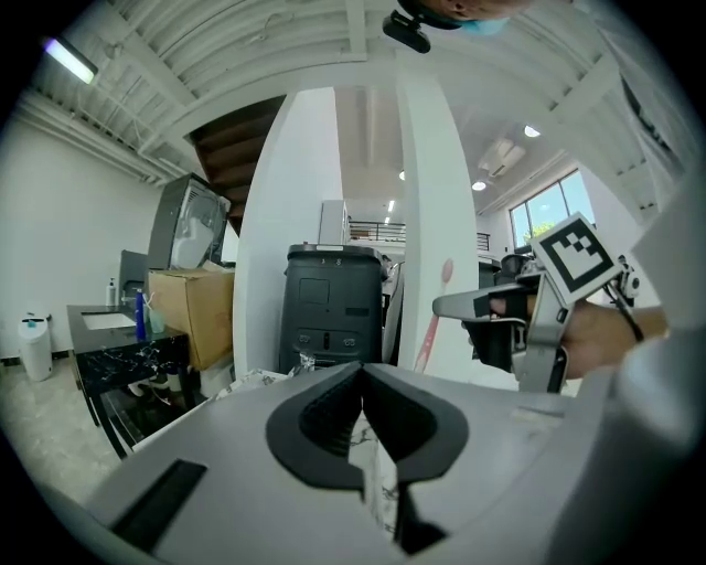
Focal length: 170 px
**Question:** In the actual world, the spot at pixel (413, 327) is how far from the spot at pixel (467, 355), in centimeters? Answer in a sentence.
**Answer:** The estimated distance from the spot at pixel (467, 355) to the spot at pixel (413, 327) is 21.8 cm.

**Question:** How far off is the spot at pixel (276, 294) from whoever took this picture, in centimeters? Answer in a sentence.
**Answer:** From the viewpoint of this photo, the spot at pixel (276, 294) is 102.4 cm away.

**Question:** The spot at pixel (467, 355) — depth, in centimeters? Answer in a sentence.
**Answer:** The z-distance from the camera to the spot at pixel (467, 355) is 47.8 cm.

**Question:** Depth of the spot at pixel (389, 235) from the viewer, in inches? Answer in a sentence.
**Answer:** The range from the camera to the spot at pixel (389, 235) is 247.4 in.

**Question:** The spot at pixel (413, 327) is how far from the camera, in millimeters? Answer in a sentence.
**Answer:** The camera is separated from the spot at pixel (413, 327) by 534 mm.

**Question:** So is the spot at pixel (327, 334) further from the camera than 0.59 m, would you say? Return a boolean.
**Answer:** True

